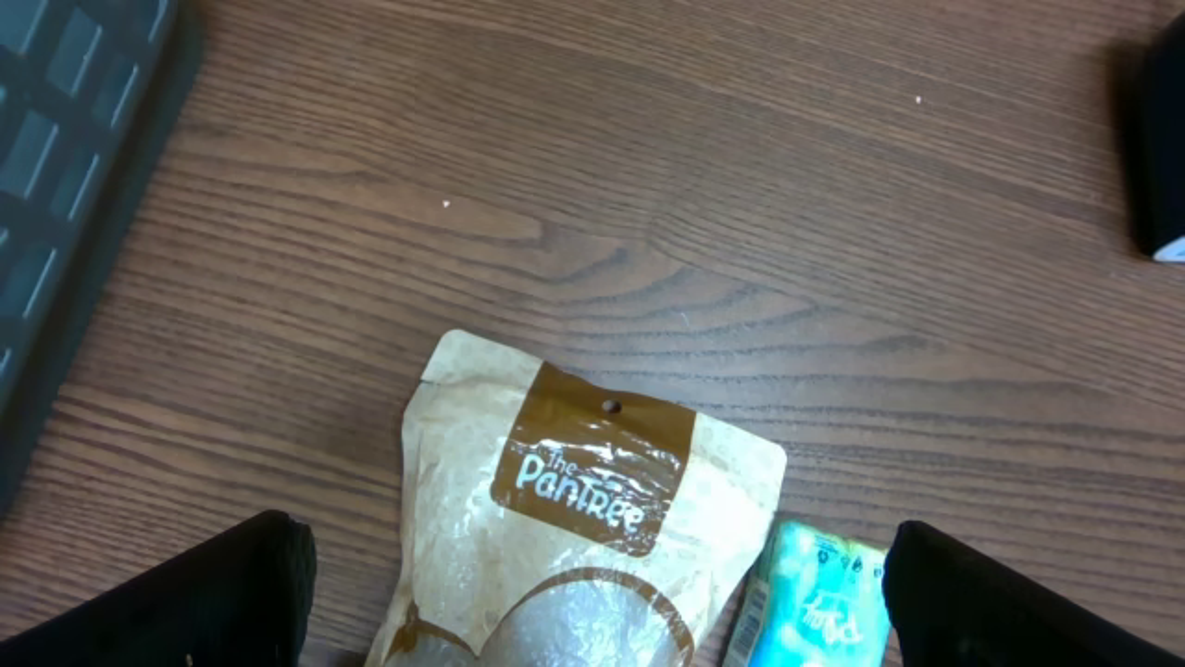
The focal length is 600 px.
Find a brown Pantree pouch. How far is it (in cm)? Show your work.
Position in the image: (589, 497)
Edges: (405, 497), (760, 551)
Span in pixels = √((760 − 405)² + (551 − 497)²) = 359 px
Real span ≈ 14.1 cm
Distance from the camera = focal length × real span ÷ span in pixels = 600 × 14.1 ÷ 359 = 23.6 cm
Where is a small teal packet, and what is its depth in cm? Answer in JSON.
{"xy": [811, 623], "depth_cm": 22.9}
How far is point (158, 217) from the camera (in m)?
0.256
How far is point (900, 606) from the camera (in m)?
0.092
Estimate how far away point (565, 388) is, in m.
0.247
